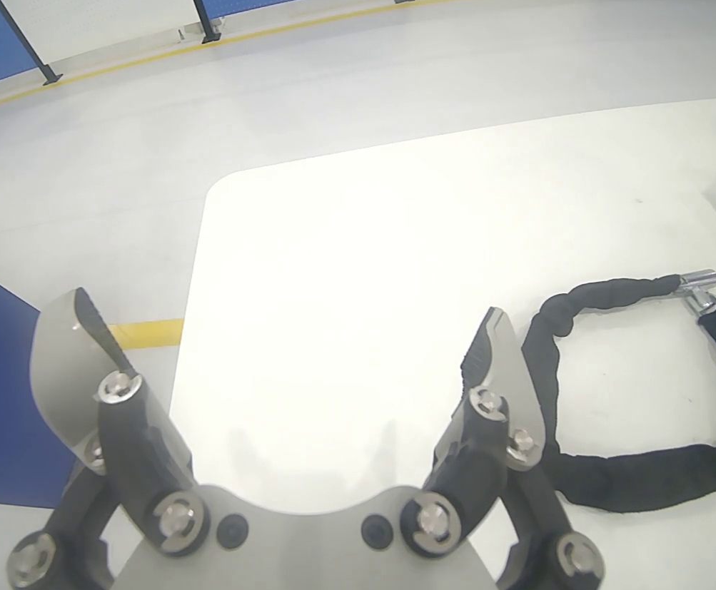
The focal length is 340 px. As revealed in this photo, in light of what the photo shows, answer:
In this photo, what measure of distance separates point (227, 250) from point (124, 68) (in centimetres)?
318.3

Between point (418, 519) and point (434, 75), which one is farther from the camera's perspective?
point (434, 75)

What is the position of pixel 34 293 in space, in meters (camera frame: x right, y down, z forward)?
(-1.382, -0.007, 1.256)

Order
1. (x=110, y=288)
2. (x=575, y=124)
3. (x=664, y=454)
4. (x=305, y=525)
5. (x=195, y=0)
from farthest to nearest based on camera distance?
(x=195, y=0)
(x=110, y=288)
(x=575, y=124)
(x=664, y=454)
(x=305, y=525)

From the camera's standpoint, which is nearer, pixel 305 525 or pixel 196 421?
pixel 305 525

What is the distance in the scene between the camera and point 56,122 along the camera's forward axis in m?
2.067

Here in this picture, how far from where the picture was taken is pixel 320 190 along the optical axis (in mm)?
463

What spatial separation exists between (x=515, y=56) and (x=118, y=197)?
7.494ft

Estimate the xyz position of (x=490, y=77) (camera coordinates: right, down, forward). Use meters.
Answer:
(0.701, -1.149, 1.868)

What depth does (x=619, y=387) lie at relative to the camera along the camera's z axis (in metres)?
0.299

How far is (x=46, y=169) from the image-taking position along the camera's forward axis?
1757 mm

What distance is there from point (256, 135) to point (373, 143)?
62.6cm

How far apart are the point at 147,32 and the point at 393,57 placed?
204.6 cm

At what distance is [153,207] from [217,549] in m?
1.774

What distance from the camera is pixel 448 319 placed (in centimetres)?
34.6

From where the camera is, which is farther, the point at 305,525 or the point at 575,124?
the point at 575,124

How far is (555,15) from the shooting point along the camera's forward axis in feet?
7.336

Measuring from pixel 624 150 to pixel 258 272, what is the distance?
1.622 ft

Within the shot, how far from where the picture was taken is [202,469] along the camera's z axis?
278 mm

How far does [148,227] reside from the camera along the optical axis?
141.7cm

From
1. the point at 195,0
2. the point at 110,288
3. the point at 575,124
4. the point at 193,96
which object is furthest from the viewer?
the point at 195,0

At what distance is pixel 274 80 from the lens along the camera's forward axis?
6.732 feet

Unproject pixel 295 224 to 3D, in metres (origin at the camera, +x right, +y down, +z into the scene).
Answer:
(-0.080, -0.091, 0.433)
